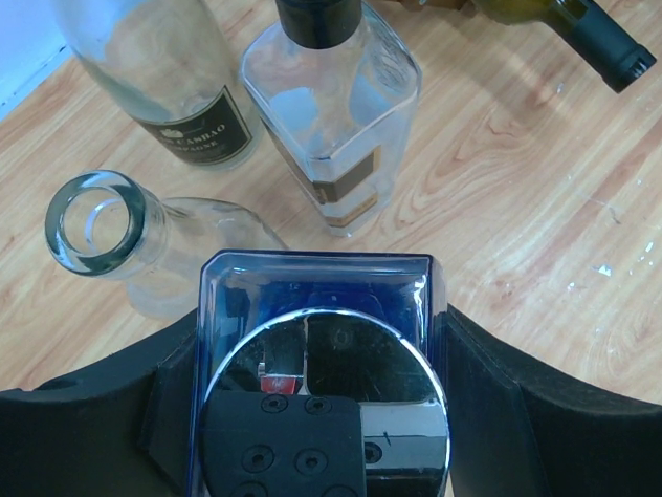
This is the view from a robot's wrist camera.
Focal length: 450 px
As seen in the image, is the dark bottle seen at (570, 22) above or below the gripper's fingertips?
above
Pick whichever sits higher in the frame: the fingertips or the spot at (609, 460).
the fingertips
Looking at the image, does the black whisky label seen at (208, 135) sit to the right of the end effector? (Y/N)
N
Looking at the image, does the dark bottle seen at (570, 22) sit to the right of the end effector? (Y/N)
Y
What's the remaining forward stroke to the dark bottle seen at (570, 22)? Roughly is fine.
23 centimeters
